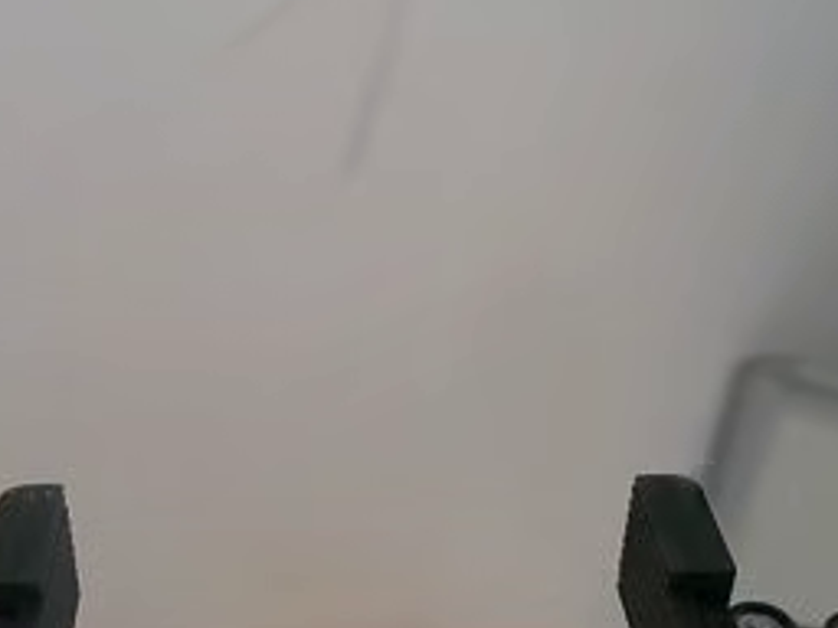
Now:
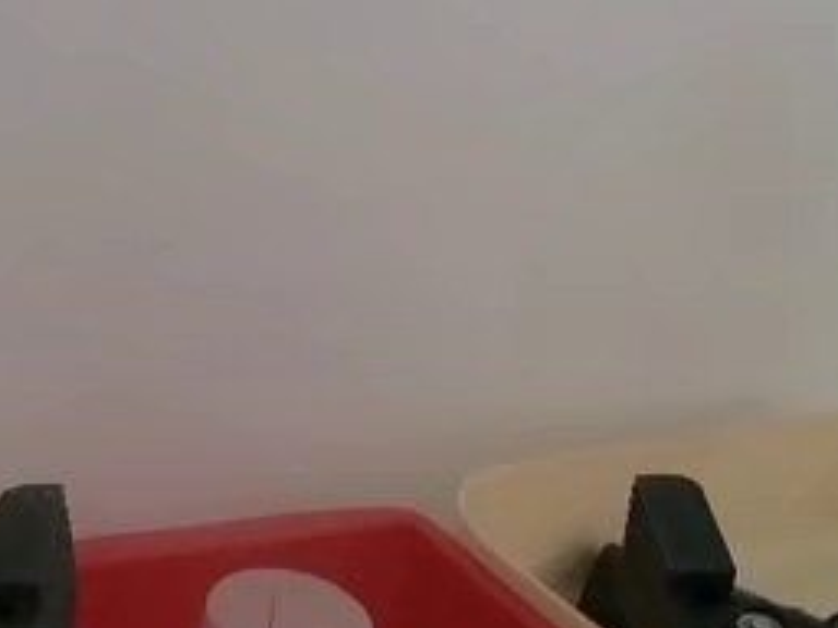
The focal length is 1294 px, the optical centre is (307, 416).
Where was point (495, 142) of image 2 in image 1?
[87, 419]
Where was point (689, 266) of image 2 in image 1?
[313, 514]
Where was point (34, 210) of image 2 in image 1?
out of view
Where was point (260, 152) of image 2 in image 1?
out of view
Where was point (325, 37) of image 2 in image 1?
out of view
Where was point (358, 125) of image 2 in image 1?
out of view
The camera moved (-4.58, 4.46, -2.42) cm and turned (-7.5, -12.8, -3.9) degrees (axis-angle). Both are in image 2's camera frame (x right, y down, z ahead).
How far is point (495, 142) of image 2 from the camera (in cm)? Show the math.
In image 1: (87, 419)
Lens distortion: small
Corrected for the turn = (87, 419) rotated by (7.5, 12.8, 3.9) degrees = (384, 244)
Shift in x = 384 - 495 = -111 px
Pixels from centre = 384 - 307 = 77 px
Depth = (focal length · move right - pixels from centre · move ahead) / shift = (1294 · (-4.58) - 77 · (-2.42)) / (-111) = (-5926.52 - (-186.34)) / (-111) = -5740.18 / (-111) = 51.7 cm
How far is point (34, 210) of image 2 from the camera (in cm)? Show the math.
In image 1: out of view, so can't triangulate
Depth ≈ 40.2 cm
